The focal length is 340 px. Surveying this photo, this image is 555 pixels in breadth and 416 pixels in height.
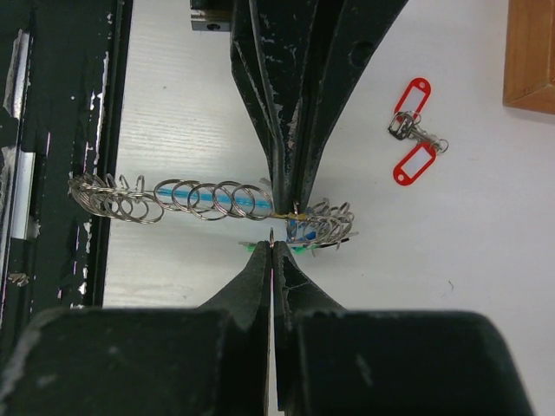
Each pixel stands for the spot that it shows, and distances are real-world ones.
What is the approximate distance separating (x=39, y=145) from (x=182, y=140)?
11.3 centimetres

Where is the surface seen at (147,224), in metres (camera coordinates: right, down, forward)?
(-0.107, 0.013, 0.280)

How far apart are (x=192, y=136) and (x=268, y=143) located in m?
0.148

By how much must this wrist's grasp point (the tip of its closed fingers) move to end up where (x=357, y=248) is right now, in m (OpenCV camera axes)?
(0.074, 0.018, 0.155)

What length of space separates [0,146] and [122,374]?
1.037 feet

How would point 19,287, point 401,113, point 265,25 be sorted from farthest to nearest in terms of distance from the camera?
1. point 401,113
2. point 19,287
3. point 265,25

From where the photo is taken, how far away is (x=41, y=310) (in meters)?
0.263

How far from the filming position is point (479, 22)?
336mm

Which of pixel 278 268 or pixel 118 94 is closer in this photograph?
pixel 278 268

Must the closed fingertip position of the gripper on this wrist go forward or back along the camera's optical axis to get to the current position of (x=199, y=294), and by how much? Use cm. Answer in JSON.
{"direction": "forward", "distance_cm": 13.3}

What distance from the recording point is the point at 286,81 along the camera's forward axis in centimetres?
11.3

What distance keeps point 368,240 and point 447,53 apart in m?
0.202

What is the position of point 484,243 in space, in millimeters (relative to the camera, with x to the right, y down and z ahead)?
(199, 33, 322)

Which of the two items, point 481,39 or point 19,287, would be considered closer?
point 19,287

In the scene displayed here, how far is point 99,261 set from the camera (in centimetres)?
27.3

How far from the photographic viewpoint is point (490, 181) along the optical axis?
32.7 centimetres

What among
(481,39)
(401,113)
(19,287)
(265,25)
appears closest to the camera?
(265,25)

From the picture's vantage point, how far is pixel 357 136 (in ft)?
1.019

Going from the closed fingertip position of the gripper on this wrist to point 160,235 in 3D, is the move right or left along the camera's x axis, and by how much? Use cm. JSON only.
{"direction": "left", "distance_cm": 9.5}

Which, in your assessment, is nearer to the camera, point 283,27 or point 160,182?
point 283,27

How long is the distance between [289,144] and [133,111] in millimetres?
206

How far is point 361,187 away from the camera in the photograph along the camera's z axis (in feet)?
1.011

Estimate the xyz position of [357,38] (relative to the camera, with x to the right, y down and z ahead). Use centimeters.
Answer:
(2.5, -5.3, 10.5)

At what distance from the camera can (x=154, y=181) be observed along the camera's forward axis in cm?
28.3

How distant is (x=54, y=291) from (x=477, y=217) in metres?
0.378

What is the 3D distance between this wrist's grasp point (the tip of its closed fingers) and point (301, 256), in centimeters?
15.1

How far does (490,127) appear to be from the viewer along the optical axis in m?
0.331
